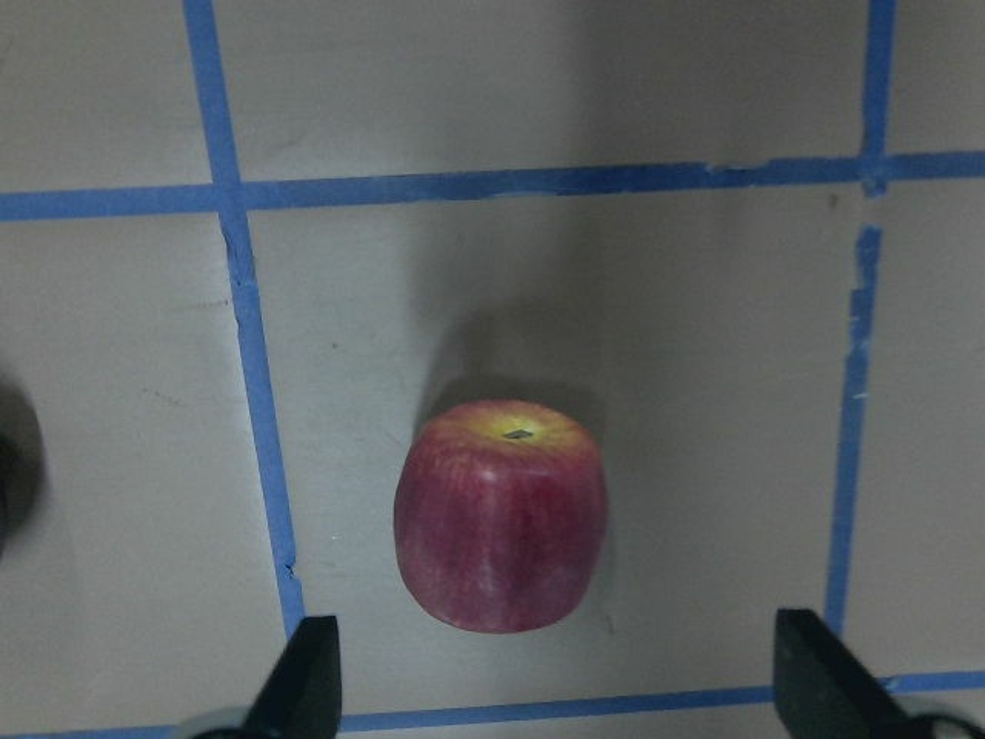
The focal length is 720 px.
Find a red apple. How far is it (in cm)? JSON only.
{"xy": [500, 491], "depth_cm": 22.7}
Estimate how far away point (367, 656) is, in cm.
32.7
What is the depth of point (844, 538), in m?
0.32
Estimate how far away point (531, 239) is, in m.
0.27
